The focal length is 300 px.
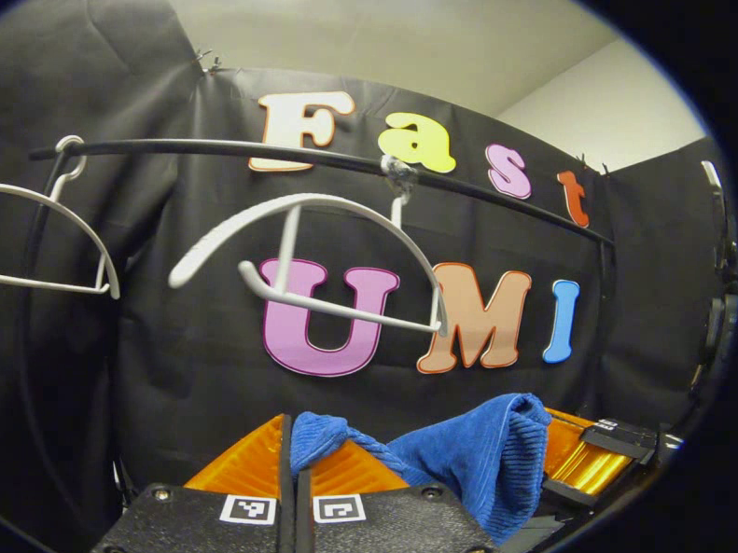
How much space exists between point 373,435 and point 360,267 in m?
0.45

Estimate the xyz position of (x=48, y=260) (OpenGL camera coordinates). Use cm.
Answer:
(-42.8, 2.8, -22.4)

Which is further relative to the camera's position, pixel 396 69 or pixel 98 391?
pixel 396 69

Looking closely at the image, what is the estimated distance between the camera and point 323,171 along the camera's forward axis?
663 millimetres

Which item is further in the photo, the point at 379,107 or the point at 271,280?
the point at 379,107

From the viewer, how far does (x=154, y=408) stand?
47.8cm

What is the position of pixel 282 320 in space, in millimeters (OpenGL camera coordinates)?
(-183, -108, -609)

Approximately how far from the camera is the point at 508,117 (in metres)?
1.82

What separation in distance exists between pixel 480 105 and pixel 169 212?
7.431 ft

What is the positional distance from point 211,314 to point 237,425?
0.30 meters

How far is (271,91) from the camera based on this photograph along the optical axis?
26.56 inches

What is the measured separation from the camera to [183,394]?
0.52 metres

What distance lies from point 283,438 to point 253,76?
39.92 inches

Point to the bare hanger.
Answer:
[311,260]

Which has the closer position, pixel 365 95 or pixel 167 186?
pixel 167 186

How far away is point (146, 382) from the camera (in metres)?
0.48

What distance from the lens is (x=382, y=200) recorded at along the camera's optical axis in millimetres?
688

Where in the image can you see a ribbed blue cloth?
[474,465]

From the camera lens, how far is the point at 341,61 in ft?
4.61

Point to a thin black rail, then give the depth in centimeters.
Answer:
(222,149), 22.6 centimeters
